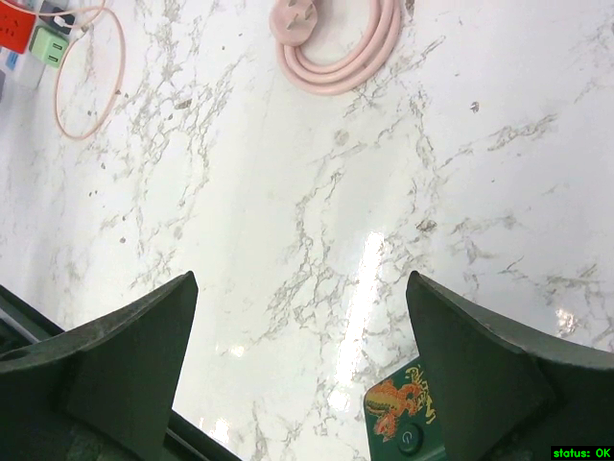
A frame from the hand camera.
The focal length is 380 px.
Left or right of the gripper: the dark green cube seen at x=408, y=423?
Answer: right
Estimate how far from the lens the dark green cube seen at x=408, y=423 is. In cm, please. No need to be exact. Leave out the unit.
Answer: 19
